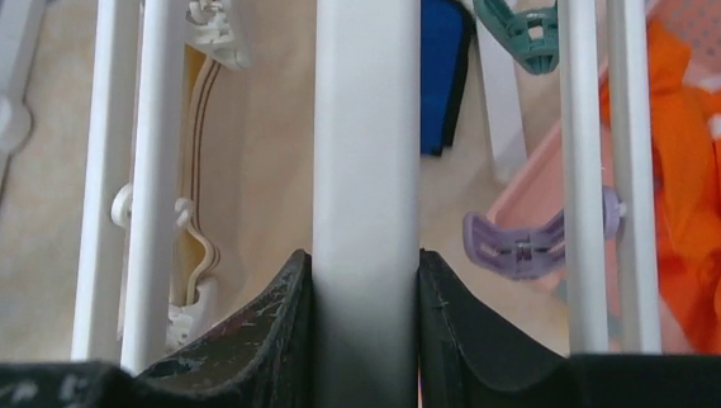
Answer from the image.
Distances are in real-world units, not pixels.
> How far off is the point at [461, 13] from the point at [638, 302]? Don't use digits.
forty-two centimetres
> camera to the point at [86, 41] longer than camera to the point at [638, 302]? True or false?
true
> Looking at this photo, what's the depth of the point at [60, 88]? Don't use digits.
fifty-three centimetres
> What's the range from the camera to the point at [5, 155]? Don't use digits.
fifty centimetres
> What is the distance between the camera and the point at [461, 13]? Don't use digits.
forty-nine centimetres
